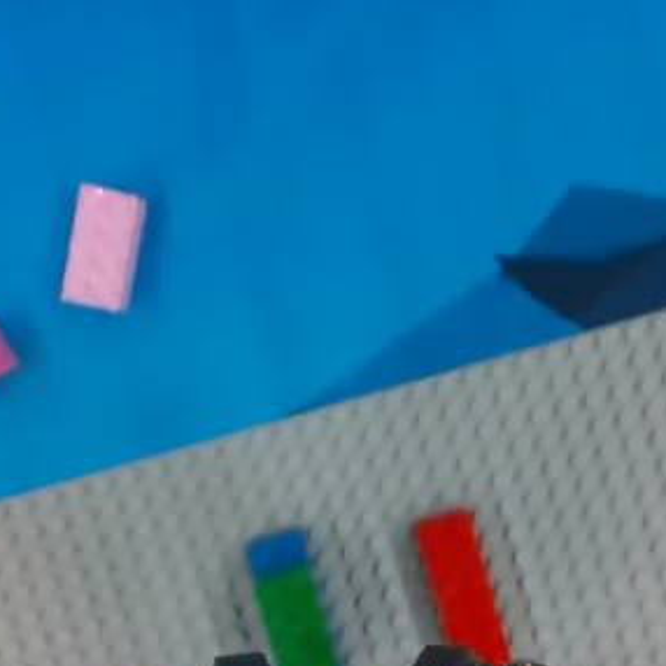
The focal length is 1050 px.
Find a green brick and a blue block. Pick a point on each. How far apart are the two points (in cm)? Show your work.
Green brick: pixel (294, 620), depth ~ 29.8 cm
Blue block: pixel (275, 550), depth ~ 30.4 cm
Difference across the image ~ 2.0 cm
Depth difference = 30.4 - 29.8 = 0.6 cm
Straight-line distance = sqrt(difference across the image**2 + depth difference**2) = sqrt(2.0**2 + 0.6**2) = 2.1 cm
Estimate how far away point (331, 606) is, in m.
0.314
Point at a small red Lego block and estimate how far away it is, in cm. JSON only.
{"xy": [445, 529], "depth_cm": 30.3}
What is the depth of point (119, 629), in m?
0.315
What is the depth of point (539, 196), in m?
0.301
